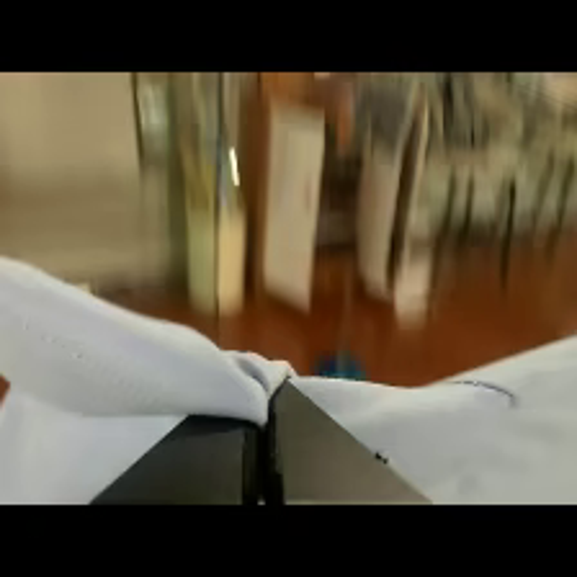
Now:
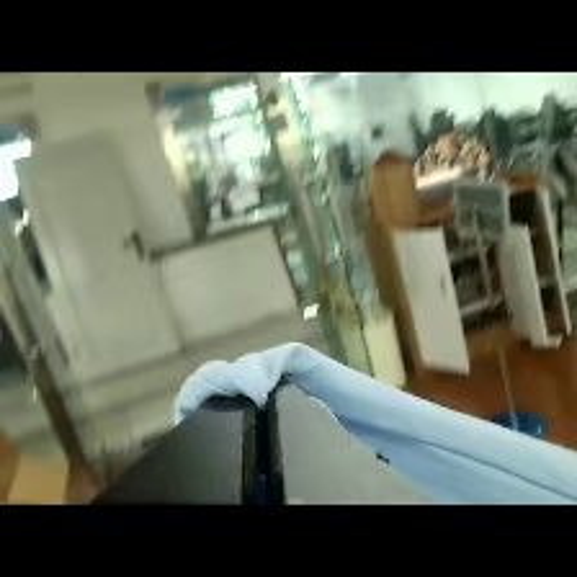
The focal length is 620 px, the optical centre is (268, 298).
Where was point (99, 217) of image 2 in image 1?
out of view
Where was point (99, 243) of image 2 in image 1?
out of view
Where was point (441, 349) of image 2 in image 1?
[289, 273]
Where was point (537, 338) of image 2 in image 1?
[376, 283]
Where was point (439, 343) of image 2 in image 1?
[288, 267]
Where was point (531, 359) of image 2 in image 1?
[367, 301]
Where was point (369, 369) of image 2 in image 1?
[212, 277]
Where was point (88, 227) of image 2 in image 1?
out of view
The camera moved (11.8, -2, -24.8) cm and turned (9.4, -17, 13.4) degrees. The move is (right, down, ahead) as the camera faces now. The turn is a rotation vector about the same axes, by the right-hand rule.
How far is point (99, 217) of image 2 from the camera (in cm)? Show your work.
Same point in image 1: out of view, so can't triangulate
Depth by eye ≈ 294.1 cm
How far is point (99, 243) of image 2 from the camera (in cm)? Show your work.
Same point in image 1: out of view, so can't triangulate
Depth by eye ≈ 295.1 cm
